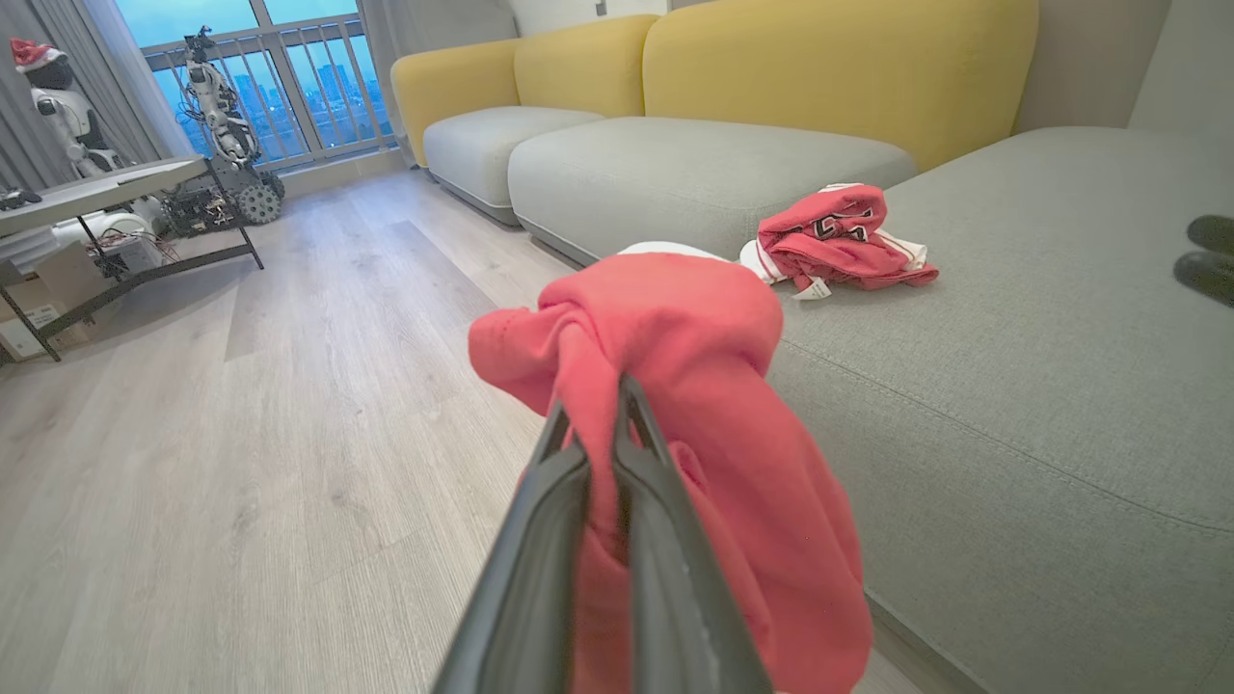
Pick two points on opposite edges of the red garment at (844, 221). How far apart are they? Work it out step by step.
Real size: about 9.4 cm
Opposite edges: (842, 187), (850, 281)
Apparent size = sqrt((850 - 842)^2 + (281 - 187)^2) = 94 px
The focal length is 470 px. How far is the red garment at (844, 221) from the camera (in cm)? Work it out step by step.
Depth = focal length * real size / apparent size = 470 * 9.4 / 94 = 47.0 cm
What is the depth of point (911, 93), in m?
1.002
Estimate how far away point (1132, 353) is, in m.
0.345
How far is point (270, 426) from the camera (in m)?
1.021
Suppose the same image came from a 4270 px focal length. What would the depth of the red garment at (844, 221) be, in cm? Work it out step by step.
Depth = focal length * real size / apparent size = 4270 * 9.4 / 94 = 427.0 cm
